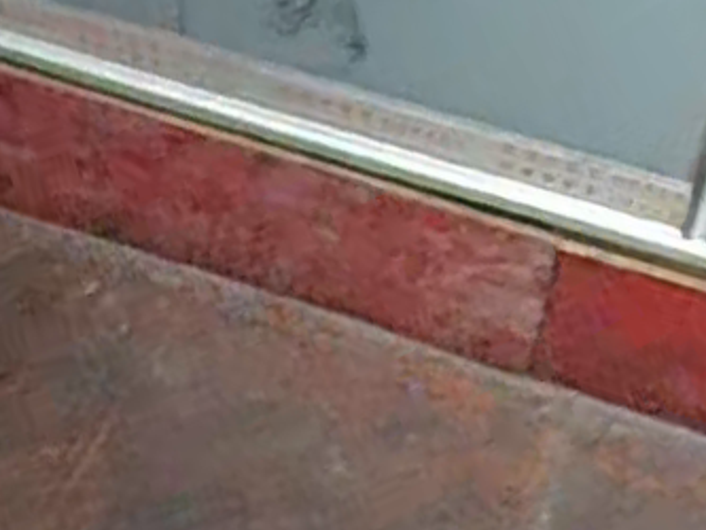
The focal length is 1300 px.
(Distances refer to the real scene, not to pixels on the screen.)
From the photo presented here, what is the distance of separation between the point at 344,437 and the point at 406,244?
20.5 centimetres

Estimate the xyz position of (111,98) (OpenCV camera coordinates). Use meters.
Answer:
(-0.257, -0.177, 1.383)

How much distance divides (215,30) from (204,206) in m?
0.196

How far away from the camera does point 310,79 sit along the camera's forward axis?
1.276 meters

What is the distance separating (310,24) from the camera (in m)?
1.221

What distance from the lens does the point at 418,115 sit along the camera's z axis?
49.63 inches

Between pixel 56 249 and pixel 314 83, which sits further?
pixel 56 249

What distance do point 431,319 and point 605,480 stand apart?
244mm

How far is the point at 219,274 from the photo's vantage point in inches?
57.03

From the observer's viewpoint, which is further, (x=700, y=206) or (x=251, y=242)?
(x=251, y=242)

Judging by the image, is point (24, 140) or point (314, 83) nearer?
point (314, 83)

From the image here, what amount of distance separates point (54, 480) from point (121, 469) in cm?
6.8

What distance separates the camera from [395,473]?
1292 millimetres

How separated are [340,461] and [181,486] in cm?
15.9

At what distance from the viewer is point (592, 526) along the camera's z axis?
131.1 cm

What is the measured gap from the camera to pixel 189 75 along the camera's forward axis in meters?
1.326

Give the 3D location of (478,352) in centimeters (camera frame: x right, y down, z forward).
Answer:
(13.4, 9.4, 139.1)

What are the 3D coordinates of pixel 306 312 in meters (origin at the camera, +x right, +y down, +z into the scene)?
(-0.051, 0.052, 1.428)

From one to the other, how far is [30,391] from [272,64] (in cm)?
43.3

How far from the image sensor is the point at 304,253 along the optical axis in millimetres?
1388

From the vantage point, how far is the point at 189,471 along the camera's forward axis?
131.4 centimetres
